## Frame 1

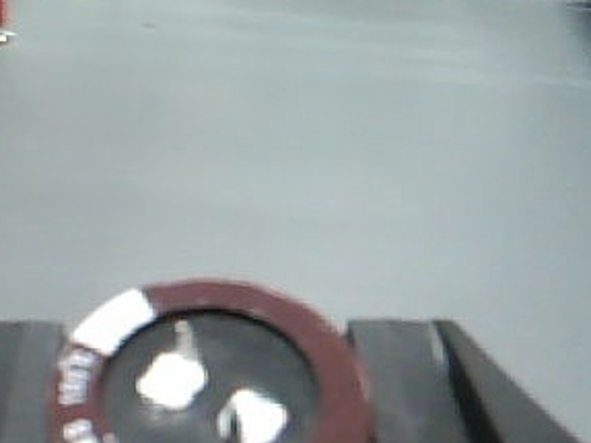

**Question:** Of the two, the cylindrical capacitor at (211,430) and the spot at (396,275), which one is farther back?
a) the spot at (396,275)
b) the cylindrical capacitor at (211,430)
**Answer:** a

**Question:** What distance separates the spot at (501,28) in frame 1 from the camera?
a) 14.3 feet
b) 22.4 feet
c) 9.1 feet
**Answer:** c

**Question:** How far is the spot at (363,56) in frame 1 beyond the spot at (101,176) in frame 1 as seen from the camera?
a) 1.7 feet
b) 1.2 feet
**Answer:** a

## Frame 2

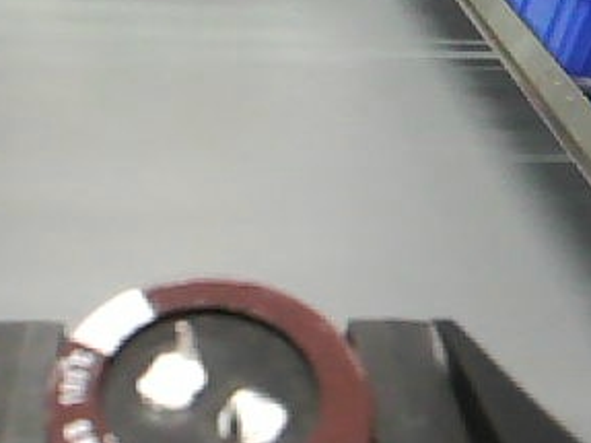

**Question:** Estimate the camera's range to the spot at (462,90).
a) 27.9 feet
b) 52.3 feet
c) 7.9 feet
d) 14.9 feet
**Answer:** c

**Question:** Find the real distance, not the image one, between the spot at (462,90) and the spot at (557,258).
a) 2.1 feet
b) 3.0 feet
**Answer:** a

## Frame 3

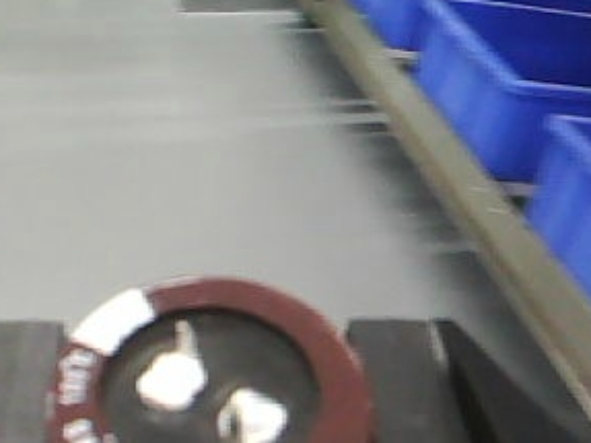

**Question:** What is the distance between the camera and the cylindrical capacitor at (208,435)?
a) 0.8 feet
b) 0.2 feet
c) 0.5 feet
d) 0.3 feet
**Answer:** d

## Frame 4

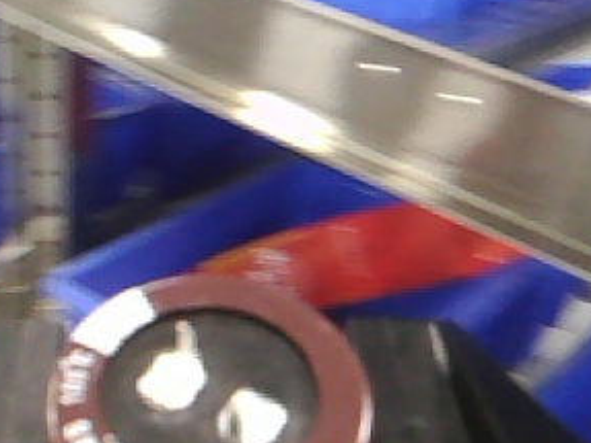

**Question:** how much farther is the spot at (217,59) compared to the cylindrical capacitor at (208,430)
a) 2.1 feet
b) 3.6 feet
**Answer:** a

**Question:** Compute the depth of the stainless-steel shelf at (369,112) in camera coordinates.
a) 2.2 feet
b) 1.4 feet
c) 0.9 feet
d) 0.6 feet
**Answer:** a

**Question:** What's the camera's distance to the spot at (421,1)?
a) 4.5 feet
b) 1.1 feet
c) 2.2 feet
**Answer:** c

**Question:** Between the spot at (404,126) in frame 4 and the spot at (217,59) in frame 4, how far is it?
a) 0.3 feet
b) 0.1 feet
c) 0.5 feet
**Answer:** c

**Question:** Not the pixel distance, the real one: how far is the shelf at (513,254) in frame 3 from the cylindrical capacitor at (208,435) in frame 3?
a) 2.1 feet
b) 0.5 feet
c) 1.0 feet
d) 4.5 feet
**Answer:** d

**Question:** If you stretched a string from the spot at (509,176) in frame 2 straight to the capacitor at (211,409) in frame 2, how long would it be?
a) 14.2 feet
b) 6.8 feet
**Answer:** b

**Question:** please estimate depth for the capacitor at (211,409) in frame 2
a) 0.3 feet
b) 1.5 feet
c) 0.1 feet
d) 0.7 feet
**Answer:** a

